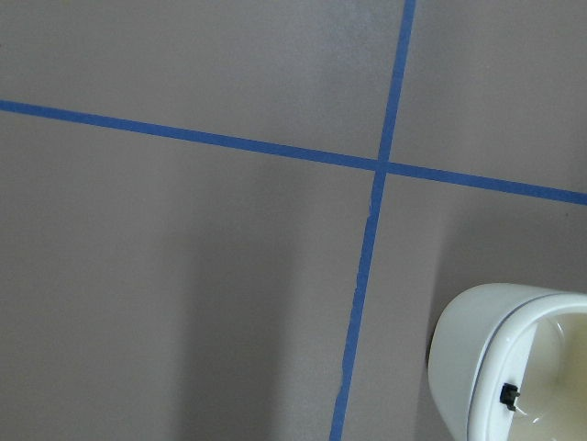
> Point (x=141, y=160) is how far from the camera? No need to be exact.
39 cm
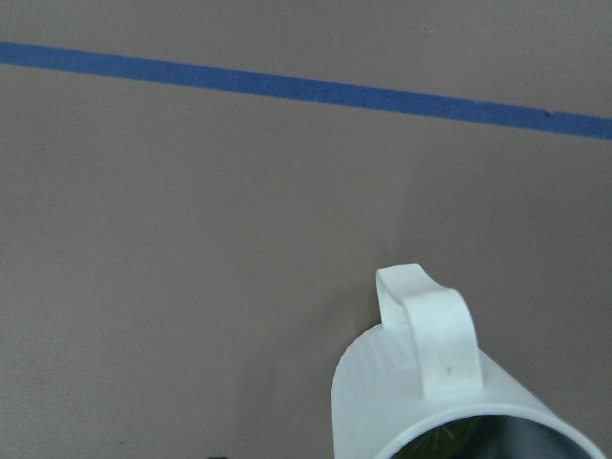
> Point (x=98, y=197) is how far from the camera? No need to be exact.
21 cm
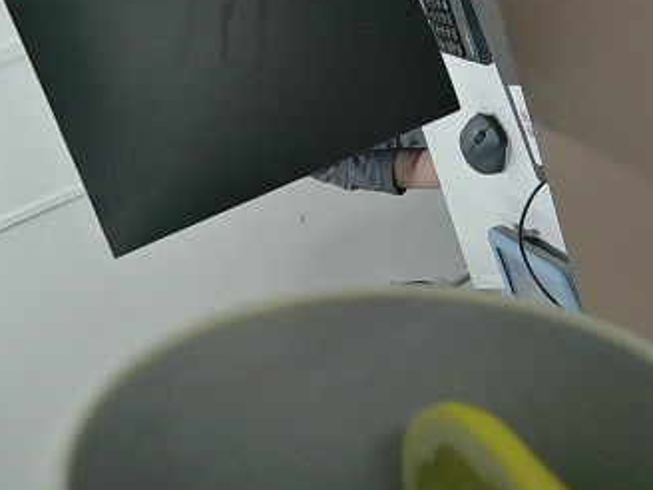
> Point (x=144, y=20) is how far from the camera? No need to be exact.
73 cm
